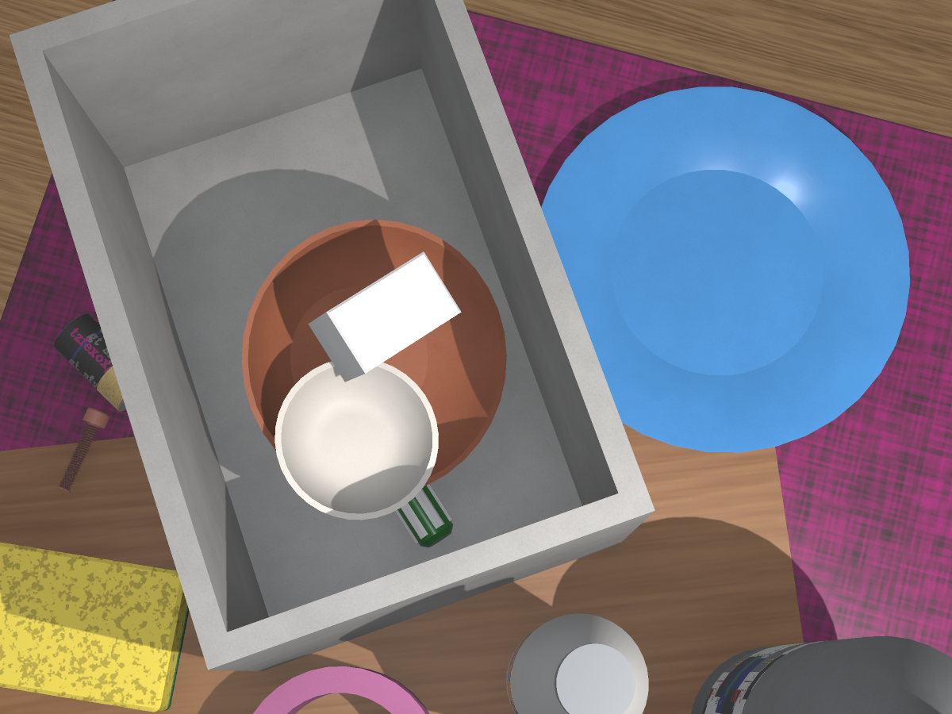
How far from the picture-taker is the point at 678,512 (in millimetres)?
839

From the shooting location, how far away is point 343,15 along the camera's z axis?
78.5 cm

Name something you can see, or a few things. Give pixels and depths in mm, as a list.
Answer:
- bowl [356,441]: 784 mm
- bottle [578,670]: 596 mm

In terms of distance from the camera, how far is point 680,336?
0.85 m

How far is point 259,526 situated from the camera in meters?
0.83

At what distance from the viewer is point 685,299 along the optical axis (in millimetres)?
858

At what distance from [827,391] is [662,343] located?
3.60 inches

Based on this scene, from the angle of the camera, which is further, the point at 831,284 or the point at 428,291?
the point at 831,284

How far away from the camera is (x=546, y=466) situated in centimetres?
84.1

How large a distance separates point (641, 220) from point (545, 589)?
0.688 ft

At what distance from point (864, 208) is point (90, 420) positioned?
0.43 meters

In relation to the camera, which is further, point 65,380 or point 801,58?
point 801,58

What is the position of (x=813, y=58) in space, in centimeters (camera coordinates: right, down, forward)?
(34.6, -30.6, 160.6)

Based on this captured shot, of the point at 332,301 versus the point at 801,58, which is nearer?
the point at 332,301

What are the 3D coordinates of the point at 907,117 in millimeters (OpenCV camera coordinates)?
(439, -244, 1593)

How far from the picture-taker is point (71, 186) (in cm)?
69.8

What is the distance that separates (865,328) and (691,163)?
132 millimetres

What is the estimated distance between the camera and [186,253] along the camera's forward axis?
2.837 ft
